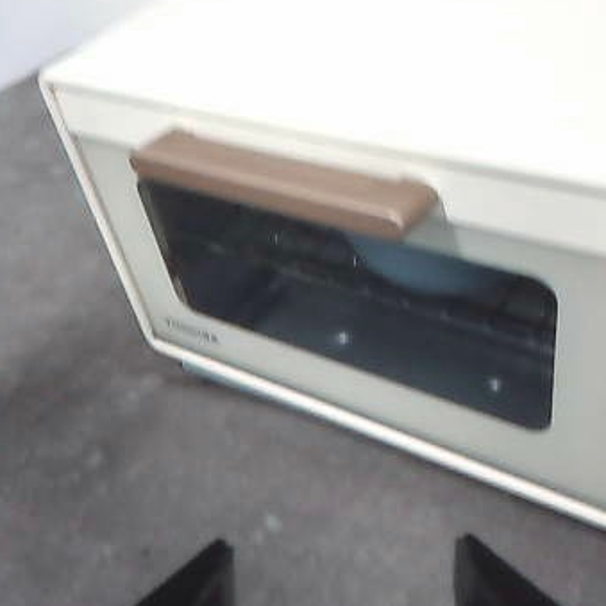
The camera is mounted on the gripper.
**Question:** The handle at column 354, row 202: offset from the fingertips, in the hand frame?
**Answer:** 1 centimeter right, then 2 centimeters up, then 19 centimeters forward

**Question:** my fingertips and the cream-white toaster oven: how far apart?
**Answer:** 19 centimeters

